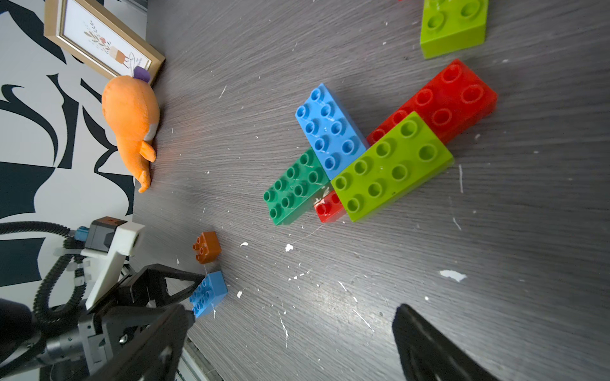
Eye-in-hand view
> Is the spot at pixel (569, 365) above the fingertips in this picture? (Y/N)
N
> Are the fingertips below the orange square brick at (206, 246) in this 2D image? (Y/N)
Y
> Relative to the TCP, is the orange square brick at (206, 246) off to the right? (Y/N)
N
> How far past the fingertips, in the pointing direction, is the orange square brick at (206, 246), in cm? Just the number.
17.5
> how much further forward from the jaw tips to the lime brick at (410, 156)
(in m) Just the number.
0.054
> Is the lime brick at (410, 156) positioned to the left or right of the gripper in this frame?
right
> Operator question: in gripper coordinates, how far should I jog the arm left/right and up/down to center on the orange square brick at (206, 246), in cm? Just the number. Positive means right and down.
-12.5, 11.2
